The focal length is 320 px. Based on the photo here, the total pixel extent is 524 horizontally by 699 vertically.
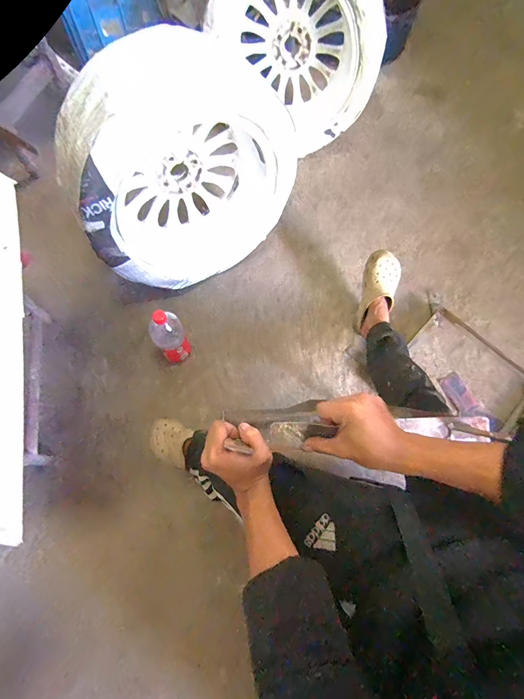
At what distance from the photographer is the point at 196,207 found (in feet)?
3.489

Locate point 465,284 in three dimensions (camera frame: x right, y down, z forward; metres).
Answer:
(0.720, -0.231, 1.132)

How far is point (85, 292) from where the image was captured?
1.101 metres

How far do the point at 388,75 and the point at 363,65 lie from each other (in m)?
0.729

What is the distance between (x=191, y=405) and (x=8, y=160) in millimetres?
1122

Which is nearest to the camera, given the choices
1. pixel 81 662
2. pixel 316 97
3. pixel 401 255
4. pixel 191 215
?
pixel 81 662

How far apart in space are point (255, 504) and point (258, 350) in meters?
0.671

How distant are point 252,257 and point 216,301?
208mm

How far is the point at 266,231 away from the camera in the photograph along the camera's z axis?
3.575 feet

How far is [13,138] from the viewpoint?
1121 millimetres

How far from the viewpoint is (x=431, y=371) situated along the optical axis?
40.66 inches

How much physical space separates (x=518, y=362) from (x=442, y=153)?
1.014m

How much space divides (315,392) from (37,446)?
77.1cm

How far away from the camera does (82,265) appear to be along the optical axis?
1.422 m

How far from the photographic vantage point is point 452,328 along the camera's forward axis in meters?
1.096

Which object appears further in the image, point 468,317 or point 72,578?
point 468,317

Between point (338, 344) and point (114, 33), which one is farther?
point (114, 33)

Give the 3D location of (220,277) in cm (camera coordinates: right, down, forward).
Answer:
(-14.8, -25.4, 113.3)

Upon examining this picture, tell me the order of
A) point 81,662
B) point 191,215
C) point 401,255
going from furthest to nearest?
point 401,255 → point 191,215 → point 81,662

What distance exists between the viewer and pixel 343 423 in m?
0.354

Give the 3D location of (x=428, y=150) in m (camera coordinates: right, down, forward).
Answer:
(0.740, -0.884, 1.419)

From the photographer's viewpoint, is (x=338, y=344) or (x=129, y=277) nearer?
(x=129, y=277)

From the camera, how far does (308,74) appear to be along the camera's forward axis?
1.286m
